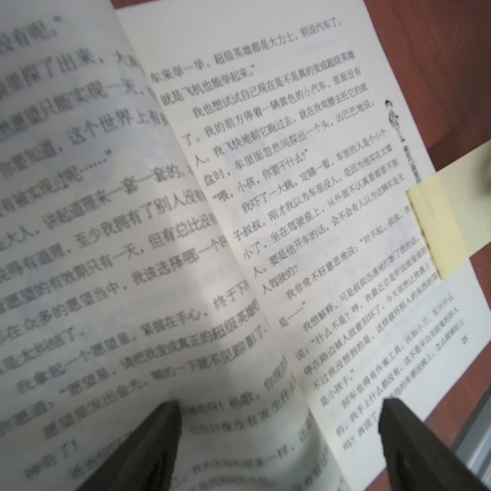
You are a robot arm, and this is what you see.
Q: need to line up on the page at 293,125, how much each way
In mm, please. A rough figure will do. Just the number. Count left and down as positive.
A: -4, -78
